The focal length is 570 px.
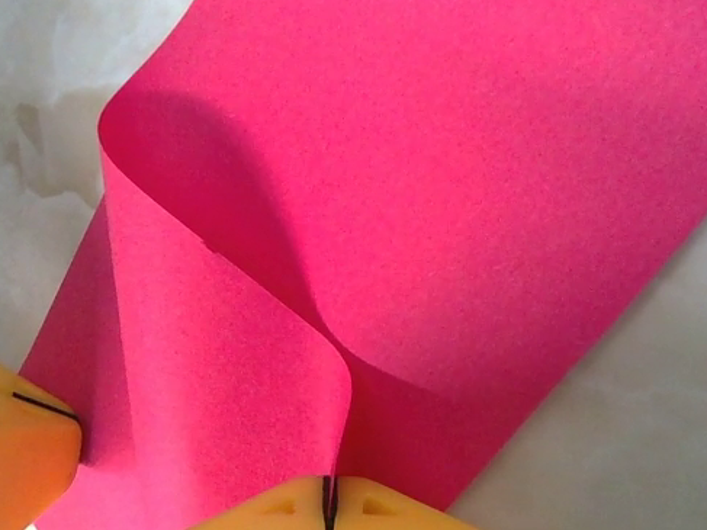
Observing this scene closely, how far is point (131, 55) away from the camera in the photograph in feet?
0.397

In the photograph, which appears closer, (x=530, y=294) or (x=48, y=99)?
(x=530, y=294)

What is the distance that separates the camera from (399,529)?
71 mm

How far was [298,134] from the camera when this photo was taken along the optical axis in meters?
0.100

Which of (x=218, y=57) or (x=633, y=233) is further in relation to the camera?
(x=218, y=57)

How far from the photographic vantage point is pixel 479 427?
0.086 meters

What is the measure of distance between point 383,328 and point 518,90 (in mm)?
41

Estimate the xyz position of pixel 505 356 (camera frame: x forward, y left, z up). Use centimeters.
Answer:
(8.5, -2.2, -1.4)

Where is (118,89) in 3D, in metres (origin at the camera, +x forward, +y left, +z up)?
(0.123, 0.051, 0.038)

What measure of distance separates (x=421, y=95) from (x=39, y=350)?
10.9 centimetres

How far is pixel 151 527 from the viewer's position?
0.117m

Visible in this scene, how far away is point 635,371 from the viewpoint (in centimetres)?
7.7

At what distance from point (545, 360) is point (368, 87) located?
0.167ft

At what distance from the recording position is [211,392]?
0.350 ft

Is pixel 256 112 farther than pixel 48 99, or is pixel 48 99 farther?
pixel 48 99

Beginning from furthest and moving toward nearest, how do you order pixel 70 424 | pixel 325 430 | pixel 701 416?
pixel 70 424, pixel 325 430, pixel 701 416

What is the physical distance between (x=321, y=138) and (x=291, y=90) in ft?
0.036

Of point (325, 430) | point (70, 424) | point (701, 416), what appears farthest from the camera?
point (70, 424)

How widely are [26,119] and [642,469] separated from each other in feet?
0.487

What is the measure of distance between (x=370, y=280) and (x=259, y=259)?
2.2 centimetres

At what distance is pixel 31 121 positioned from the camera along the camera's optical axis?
0.449 feet

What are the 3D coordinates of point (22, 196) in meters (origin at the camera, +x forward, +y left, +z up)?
(0.139, 0.082, 0.017)

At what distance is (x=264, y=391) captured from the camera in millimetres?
103
